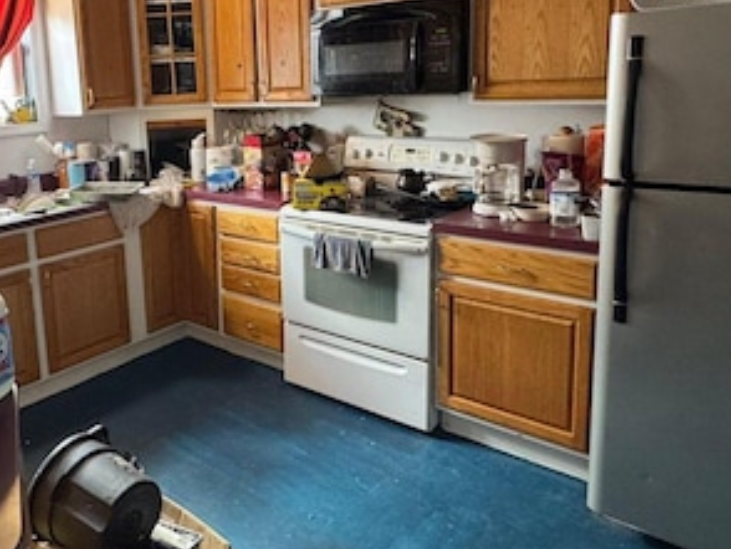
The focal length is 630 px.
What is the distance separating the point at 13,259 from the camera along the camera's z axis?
2521mm

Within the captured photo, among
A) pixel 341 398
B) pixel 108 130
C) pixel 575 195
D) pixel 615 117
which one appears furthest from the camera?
pixel 108 130

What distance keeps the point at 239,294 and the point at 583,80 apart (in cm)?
181

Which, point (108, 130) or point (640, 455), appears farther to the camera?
point (108, 130)

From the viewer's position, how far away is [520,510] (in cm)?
241

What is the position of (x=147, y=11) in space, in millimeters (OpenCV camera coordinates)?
(-1212, -1473, 3161)

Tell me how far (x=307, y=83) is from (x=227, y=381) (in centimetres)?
153

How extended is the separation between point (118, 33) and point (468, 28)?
1842 millimetres

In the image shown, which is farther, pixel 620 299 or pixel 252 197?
pixel 252 197

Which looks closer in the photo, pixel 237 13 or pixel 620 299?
pixel 620 299

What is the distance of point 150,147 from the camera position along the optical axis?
3.48 meters

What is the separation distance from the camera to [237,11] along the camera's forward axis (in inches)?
122

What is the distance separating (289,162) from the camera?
3227 millimetres

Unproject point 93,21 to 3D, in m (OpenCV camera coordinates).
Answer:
(-1.44, -1.34, 2.95)

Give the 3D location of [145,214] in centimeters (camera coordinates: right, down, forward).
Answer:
(-115, -31, 308)

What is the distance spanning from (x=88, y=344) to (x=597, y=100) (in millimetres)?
2469

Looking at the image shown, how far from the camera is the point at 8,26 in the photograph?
2.88m

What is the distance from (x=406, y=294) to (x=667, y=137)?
1068 mm

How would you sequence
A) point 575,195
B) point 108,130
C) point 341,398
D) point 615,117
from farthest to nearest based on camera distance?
point 108,130, point 341,398, point 575,195, point 615,117

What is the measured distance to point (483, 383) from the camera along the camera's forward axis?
8.54ft

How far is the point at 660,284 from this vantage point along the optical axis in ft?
6.72

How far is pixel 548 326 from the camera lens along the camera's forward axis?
7.97ft

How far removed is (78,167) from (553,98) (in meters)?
2.34
